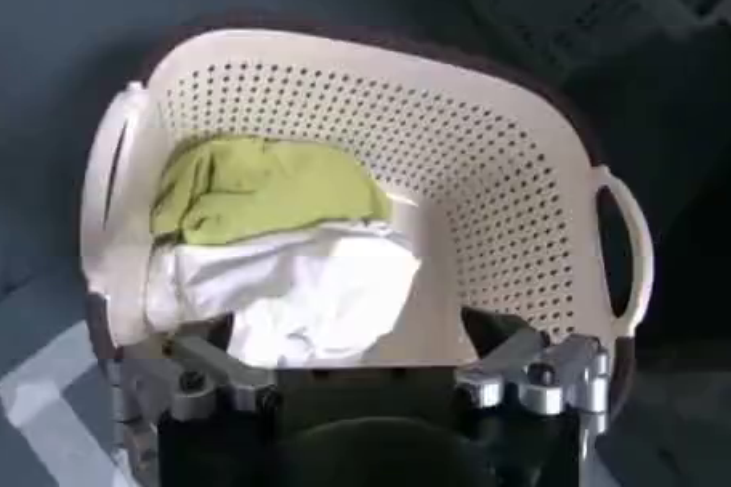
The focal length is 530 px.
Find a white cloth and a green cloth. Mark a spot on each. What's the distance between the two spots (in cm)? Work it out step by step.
White cloth: at (298, 290), depth ≈ 40.8 cm
Green cloth: at (263, 185), depth ≈ 45.7 cm
Difference in the image plane ≈ 8.9 cm
Depth difference = 45.7 − 40.8 = 4.9 cm
Straight-line distance = √(difference in the image plane² + depth difference²) = √(8.9² + 4.9²) = 10.2 cm
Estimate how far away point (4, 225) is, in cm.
50.1
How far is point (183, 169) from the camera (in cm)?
43.5
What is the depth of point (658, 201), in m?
0.70
